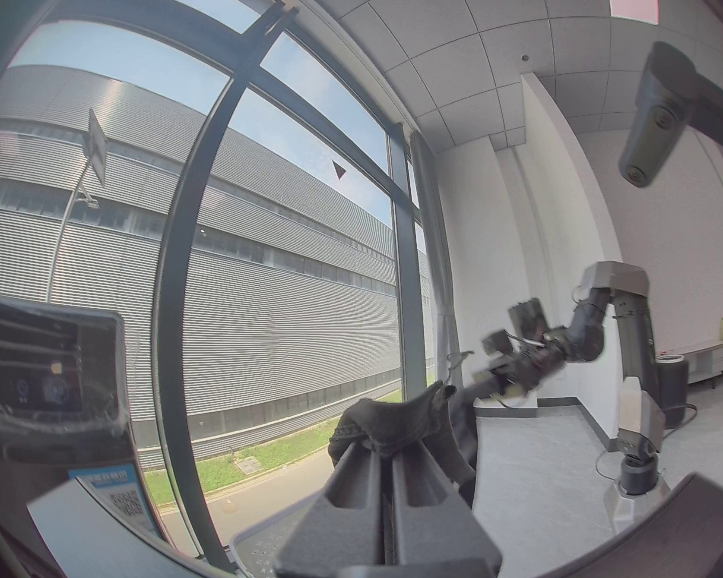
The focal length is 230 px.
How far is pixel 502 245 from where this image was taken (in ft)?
6.01

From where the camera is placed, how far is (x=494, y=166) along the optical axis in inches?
77.35

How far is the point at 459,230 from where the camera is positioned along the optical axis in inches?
81.40

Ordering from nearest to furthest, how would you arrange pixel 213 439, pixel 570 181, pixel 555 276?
pixel 213 439
pixel 570 181
pixel 555 276

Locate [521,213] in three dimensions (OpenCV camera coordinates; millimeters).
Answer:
(1572, -783, 1904)

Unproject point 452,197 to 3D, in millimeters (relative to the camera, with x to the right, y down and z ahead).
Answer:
(926, -965, 2157)

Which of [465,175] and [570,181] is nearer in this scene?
[570,181]

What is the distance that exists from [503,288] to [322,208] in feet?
5.31

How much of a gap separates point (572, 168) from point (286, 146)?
1.77 meters

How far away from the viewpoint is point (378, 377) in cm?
121.9

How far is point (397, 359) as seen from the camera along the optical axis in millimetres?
1389

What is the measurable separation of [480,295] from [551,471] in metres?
1.45

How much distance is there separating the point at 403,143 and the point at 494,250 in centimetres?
130.7

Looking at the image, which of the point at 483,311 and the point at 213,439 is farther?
the point at 483,311

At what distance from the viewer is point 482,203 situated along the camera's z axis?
1.99m

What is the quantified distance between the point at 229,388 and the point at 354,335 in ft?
2.12

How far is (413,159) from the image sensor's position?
2.02 metres

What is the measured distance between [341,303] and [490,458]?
4.083 feet

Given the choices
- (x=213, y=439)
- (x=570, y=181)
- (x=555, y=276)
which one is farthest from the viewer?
(x=555, y=276)

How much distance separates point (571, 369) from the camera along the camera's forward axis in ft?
4.86

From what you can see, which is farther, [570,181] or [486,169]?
[486,169]

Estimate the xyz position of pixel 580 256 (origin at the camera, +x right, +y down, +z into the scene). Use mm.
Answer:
(1602, -278, 1233)

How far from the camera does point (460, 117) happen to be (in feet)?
6.19
